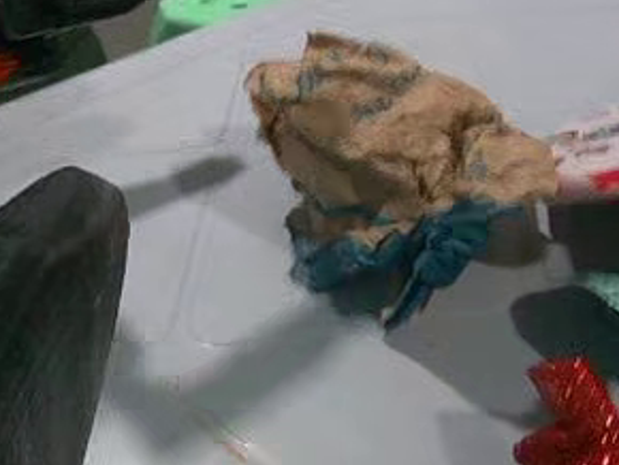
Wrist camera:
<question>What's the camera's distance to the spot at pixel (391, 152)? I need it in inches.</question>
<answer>9.8</answer>
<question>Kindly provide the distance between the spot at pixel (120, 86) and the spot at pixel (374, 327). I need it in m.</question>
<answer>0.190</answer>
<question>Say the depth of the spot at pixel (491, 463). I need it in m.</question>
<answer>0.217</answer>
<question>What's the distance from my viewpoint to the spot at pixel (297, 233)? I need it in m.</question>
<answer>0.281</answer>
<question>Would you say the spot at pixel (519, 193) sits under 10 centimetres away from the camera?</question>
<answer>No</answer>
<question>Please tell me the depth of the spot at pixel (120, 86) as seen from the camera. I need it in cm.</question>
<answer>38.5</answer>
